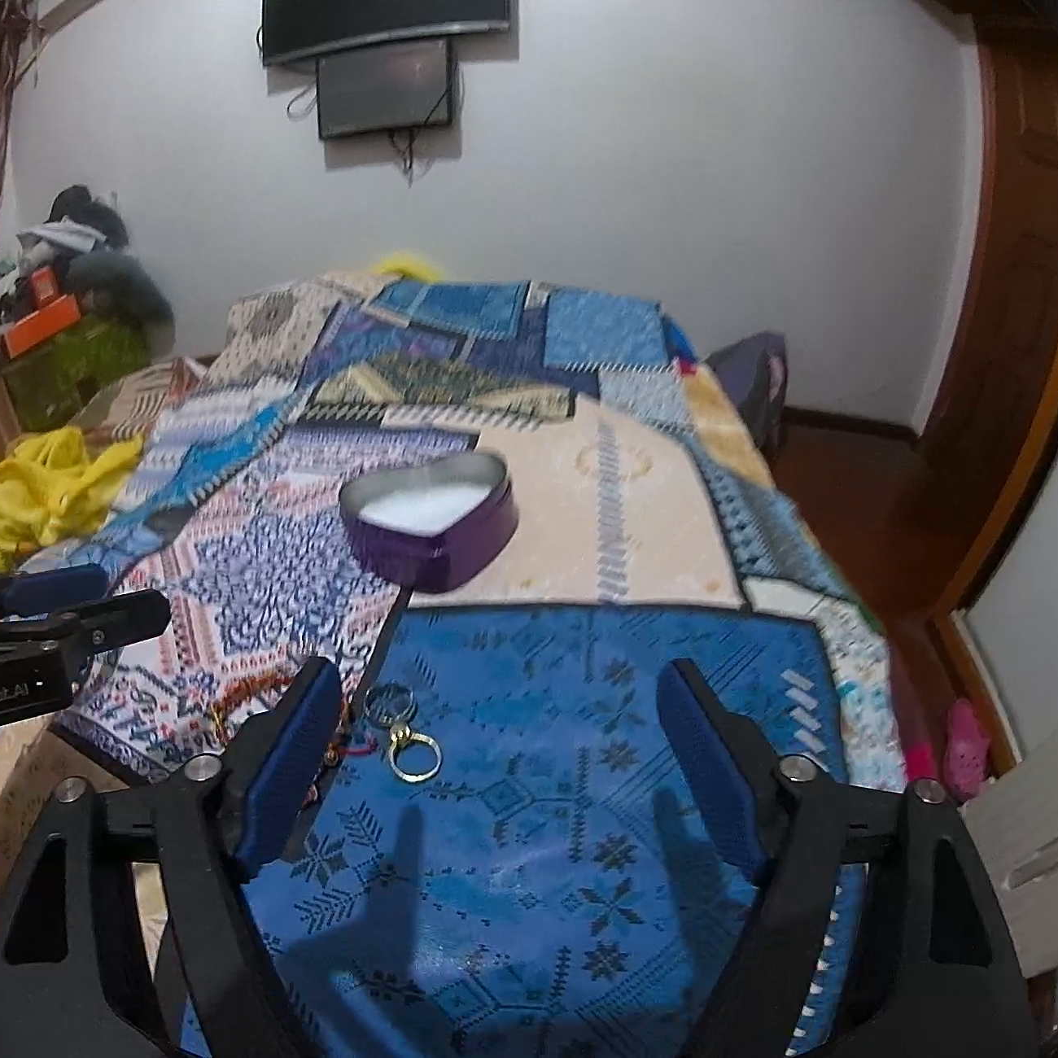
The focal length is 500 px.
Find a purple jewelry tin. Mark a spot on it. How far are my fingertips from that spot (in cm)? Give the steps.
Where the fingertips would meet: pixel (497, 677), depth ≈ 12.9 cm
Purple jewelry tin: pixel (430, 560), depth ≈ 23.9 cm
Forward = object depth - fingertip depth = 23.9 - 12.9 = 11.0 cm
Right of the fingertips ≈ -3.1 cm
Down from the fingertips ≈ -2.6 cm
Straight-line distance = √(forward² + right² + down²) = √(11.0² + (-3.1)² + (-2.6)²) = 11.7 cm
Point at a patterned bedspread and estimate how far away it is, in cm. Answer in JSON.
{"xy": [544, 898], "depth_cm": 12.3}
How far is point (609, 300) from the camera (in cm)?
76.9
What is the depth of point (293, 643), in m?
0.231
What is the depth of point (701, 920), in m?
0.112
